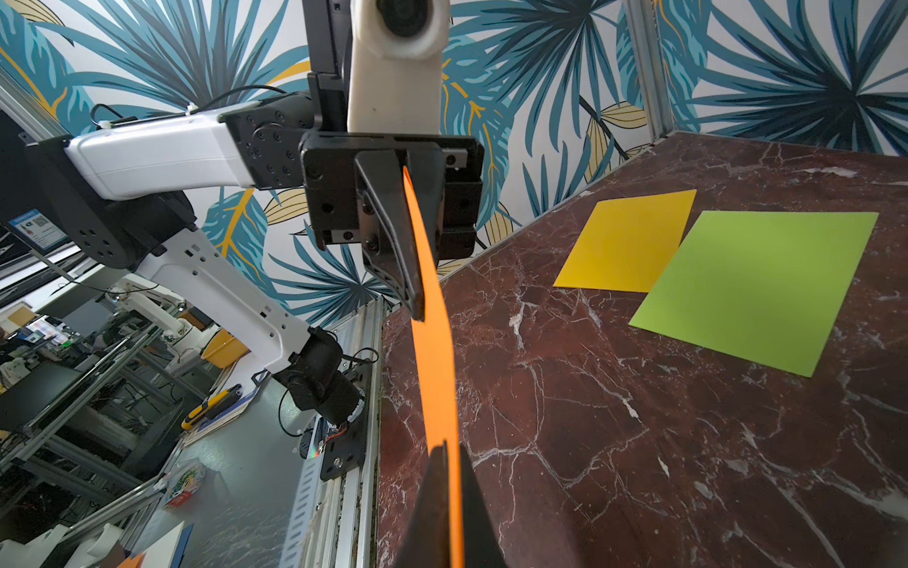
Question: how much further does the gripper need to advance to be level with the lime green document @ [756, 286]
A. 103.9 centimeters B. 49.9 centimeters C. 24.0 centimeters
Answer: C. 24.0 centimeters

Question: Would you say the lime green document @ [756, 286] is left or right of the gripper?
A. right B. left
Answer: A. right

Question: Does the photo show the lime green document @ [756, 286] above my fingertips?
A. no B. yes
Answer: B. yes

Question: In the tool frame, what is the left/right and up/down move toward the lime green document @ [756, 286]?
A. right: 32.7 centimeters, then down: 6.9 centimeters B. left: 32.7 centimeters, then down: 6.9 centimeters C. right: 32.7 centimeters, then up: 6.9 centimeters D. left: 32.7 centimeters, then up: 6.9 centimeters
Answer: A. right: 32.7 centimeters, then down: 6.9 centimeters

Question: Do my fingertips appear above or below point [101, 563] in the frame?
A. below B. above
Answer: B. above

